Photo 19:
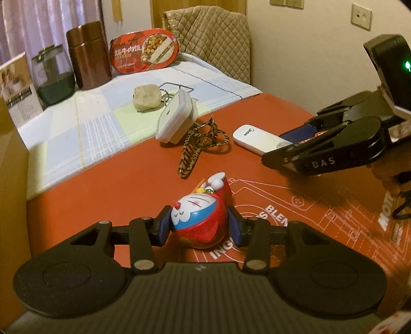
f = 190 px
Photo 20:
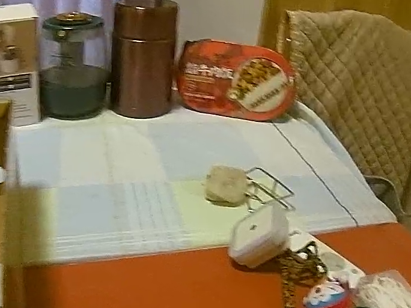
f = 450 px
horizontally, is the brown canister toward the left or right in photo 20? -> left
